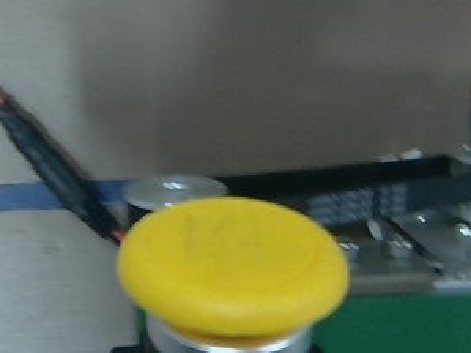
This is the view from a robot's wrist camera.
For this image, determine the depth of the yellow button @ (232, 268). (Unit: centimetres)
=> Roughly 13.4cm.
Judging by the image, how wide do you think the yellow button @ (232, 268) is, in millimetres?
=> Probably around 44mm.
